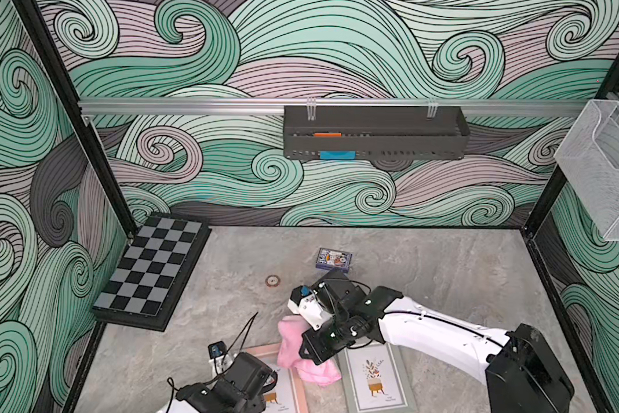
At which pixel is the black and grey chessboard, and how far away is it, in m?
(144, 290), 1.046 m
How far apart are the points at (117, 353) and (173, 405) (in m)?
0.477
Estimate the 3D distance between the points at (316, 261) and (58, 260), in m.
0.609
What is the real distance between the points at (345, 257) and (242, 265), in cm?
28.4
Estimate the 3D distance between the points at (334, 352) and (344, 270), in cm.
36.8
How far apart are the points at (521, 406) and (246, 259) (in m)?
0.832
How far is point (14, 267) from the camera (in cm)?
79.4
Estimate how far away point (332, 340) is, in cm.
76.3
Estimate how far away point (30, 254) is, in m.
0.837
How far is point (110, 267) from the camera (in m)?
1.161
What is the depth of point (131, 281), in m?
1.072
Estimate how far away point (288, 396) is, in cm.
90.4
